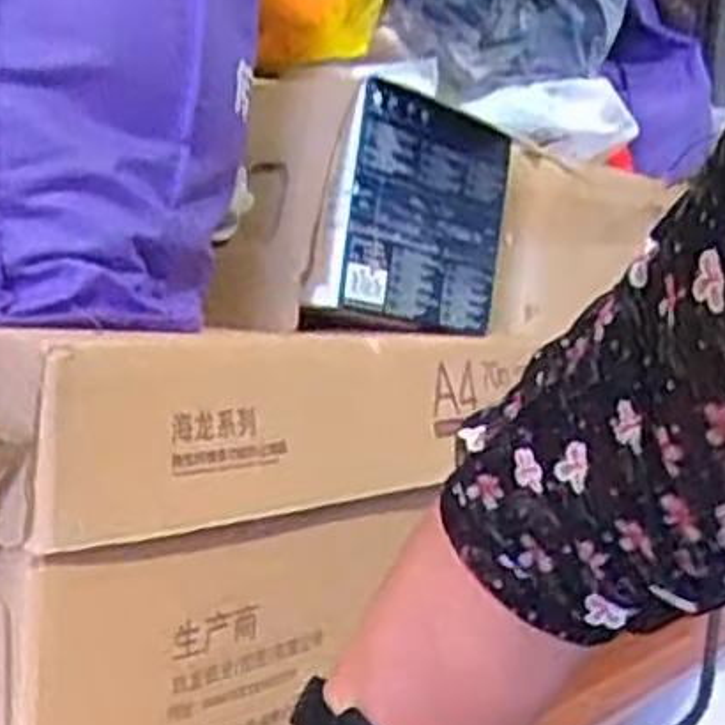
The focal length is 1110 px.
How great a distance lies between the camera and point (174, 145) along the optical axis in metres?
0.538

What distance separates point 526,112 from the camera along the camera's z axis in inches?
32.48

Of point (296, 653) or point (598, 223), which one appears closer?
point (296, 653)

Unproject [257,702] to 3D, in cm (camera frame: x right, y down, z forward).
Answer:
(-5.2, 16.6, 54.4)

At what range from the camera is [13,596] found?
0.439m

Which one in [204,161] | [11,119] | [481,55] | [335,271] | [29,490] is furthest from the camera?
[481,55]

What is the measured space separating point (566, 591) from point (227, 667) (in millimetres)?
205

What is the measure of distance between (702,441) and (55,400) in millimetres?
241

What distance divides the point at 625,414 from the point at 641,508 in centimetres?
2.8

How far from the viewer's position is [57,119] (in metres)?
0.494

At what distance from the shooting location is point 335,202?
0.662 metres

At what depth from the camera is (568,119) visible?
0.846 meters

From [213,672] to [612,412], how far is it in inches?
10.38

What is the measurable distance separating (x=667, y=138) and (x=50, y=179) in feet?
2.086

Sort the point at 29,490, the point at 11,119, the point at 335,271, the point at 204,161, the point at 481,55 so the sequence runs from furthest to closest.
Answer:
1. the point at 481,55
2. the point at 335,271
3. the point at 204,161
4. the point at 11,119
5. the point at 29,490

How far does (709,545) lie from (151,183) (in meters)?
0.317

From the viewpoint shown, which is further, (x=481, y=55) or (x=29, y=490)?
(x=481, y=55)

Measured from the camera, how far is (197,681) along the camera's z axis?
0.507 metres

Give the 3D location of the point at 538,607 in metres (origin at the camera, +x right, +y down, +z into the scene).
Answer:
(0.058, 0.082, 0.385)

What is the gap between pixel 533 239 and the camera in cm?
82.7

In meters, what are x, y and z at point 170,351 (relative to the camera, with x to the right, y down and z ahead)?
(-0.084, -0.005, 0.481)

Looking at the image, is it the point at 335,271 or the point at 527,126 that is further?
the point at 527,126

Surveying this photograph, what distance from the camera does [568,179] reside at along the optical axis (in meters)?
0.839
